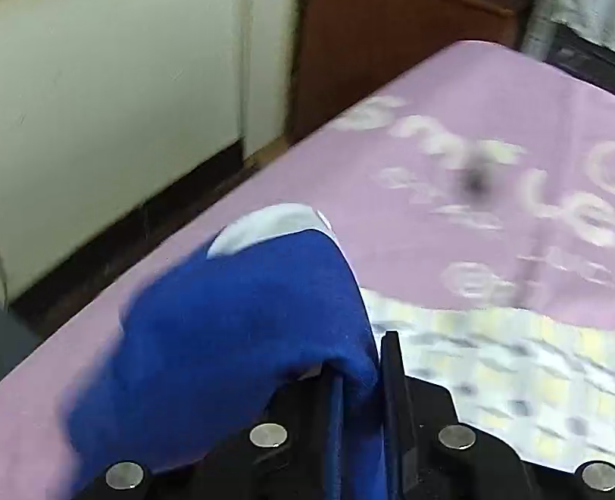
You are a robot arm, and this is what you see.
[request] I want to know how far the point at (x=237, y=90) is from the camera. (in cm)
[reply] approx. 123.2cm
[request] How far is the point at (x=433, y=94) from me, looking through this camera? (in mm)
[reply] approx. 397mm
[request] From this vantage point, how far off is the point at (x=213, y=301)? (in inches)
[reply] approx. 5.1in
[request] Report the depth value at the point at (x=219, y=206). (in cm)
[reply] approx. 27.5cm
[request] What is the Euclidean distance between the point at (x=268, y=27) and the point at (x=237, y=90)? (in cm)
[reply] approx. 19.4cm
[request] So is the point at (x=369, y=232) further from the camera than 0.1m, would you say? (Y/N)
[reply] Y
